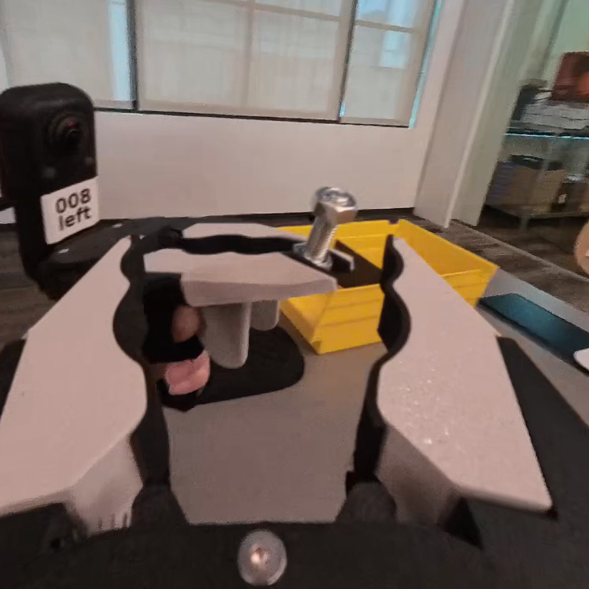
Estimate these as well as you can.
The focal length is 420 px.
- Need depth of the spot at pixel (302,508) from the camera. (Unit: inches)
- 14.3 in
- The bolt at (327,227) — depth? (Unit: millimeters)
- 166 mm
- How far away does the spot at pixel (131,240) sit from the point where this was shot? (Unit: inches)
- 4.7 in
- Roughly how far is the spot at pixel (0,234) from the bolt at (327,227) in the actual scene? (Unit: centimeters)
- 297.8 cm
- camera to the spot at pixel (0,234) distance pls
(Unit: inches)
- 96.9 in
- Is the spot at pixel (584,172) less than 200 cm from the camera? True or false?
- false
